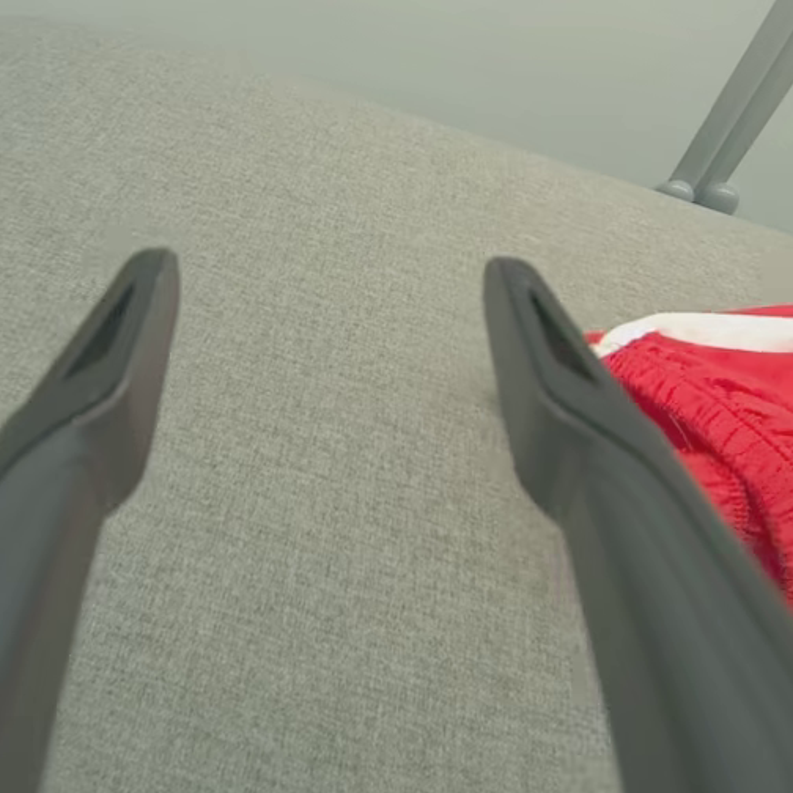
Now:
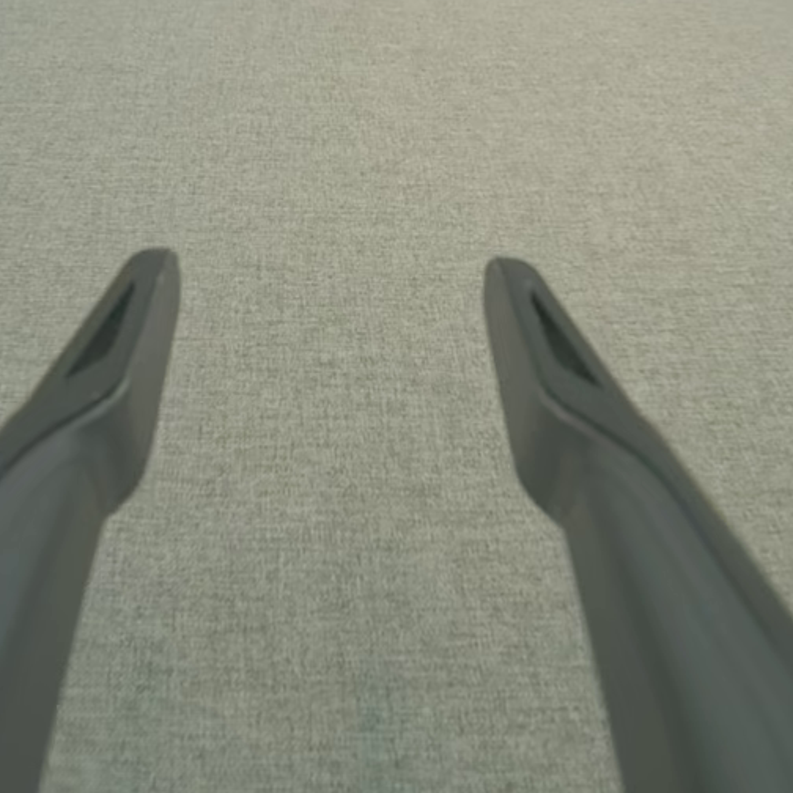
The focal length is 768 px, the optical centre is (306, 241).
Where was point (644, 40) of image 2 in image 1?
[755, 292]
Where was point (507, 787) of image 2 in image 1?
out of view
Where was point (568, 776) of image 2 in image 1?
out of view
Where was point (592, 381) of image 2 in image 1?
on the gripper
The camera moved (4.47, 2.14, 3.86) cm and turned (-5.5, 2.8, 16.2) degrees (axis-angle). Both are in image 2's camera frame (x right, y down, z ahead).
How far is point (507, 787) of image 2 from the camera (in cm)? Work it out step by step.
Match in image 1: out of view, so can't triangulate
Depth: about 14.7 cm
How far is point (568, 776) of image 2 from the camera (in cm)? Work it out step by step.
Match in image 1: out of view, so can't triangulate
Depth: about 14.9 cm
